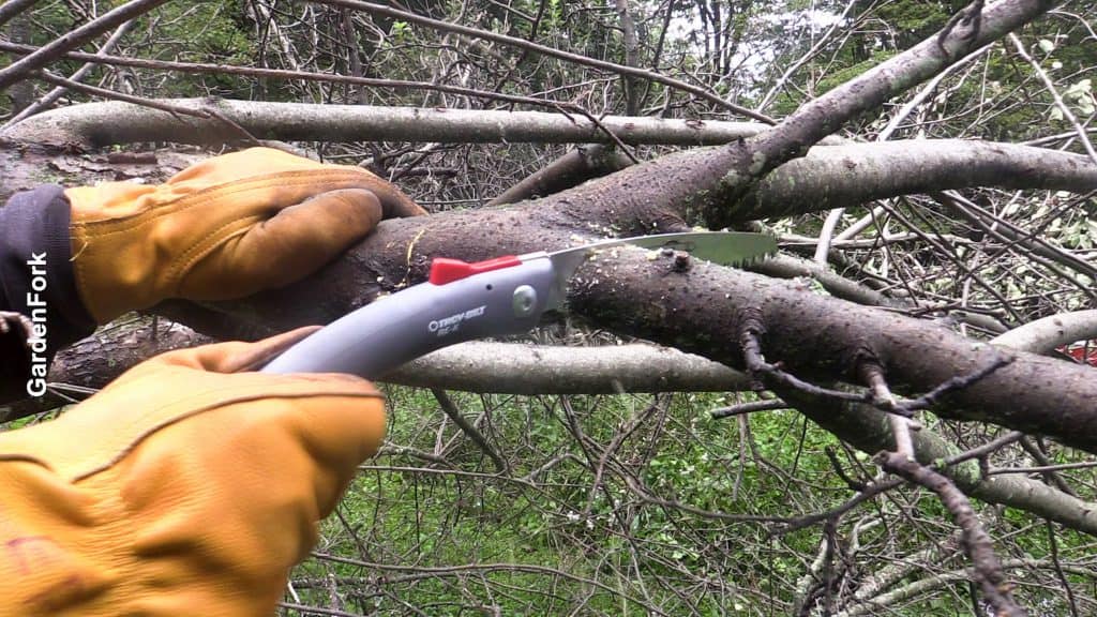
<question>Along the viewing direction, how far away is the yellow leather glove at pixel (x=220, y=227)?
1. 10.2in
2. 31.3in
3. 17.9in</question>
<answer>3. 17.9in</answer>
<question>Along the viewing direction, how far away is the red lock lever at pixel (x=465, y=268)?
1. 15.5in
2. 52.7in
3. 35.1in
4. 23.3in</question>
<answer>1. 15.5in</answer>
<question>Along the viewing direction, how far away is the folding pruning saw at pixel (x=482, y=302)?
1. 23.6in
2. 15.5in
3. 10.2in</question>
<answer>2. 15.5in</answer>
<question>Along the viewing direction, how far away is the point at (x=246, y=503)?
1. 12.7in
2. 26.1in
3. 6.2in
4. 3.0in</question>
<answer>1. 12.7in</answer>
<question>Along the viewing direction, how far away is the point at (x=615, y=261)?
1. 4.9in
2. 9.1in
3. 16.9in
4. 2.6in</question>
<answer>3. 16.9in</answer>
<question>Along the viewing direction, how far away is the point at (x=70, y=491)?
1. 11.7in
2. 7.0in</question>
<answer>1. 11.7in</answer>
